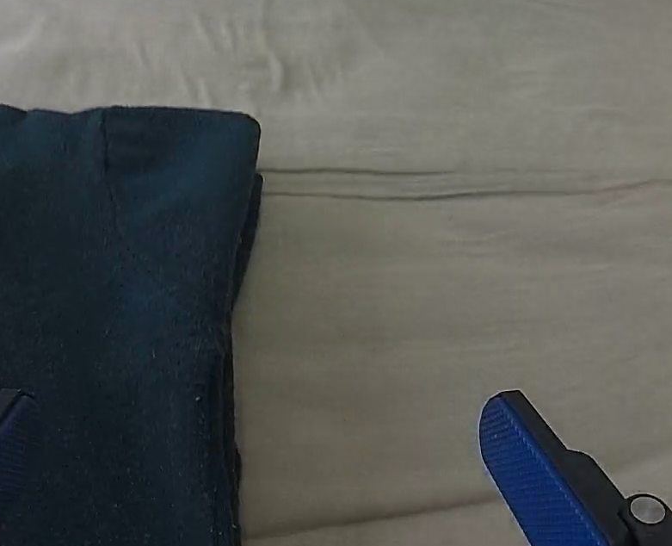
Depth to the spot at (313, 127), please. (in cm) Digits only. 30.8
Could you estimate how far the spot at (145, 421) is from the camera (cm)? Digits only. 18.0
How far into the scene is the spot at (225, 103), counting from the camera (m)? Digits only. 0.315
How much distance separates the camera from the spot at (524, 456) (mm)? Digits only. 93
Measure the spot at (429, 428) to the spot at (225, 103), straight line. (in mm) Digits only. 228
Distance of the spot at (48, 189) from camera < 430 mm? Yep.
